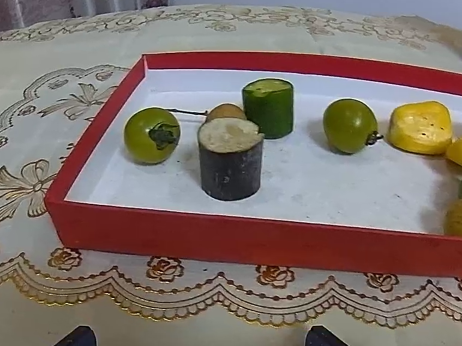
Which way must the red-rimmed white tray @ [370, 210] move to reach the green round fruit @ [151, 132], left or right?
left
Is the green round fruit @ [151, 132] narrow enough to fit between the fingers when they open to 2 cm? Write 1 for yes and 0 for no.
0
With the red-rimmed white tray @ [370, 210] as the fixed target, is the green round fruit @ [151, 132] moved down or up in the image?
down
